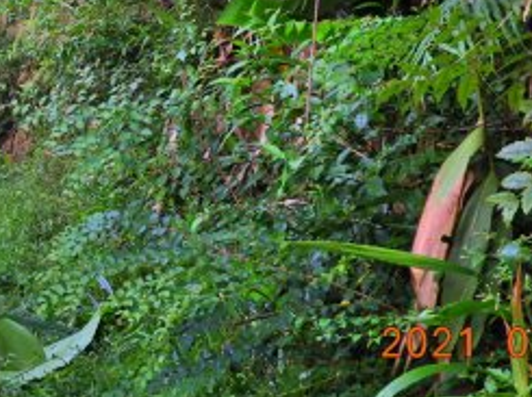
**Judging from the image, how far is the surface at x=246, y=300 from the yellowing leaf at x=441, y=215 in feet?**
Taking depth into account, the surface at x=246, y=300 and the yellowing leaf at x=441, y=215 are 1.4ft apart.

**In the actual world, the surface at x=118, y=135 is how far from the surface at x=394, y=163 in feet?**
The 3D distance between the surface at x=118, y=135 and the surface at x=394, y=163 comes to 2.5ft.

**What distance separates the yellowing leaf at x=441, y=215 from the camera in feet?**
Looking through the camera, the yellowing leaf at x=441, y=215 is about 9.7ft away.

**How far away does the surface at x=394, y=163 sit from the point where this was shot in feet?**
The surface at x=394, y=163 lies at roughly 10.8ft from the camera.

